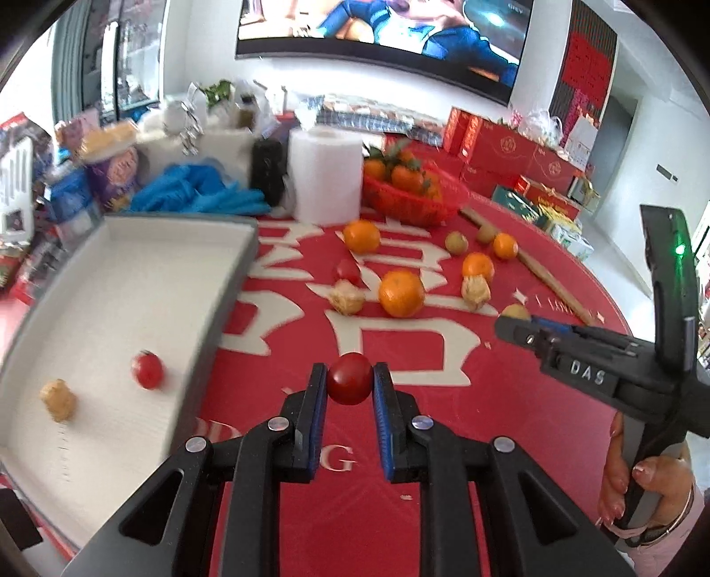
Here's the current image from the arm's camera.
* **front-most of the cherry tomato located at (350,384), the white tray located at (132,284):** cherry tomato
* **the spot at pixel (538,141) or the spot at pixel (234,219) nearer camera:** spot at pixel (234,219)
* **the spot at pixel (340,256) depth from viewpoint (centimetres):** 26.7
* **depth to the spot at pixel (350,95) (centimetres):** 140.5
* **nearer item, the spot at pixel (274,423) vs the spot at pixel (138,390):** spot at pixel (274,423)
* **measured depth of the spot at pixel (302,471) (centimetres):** 6.3
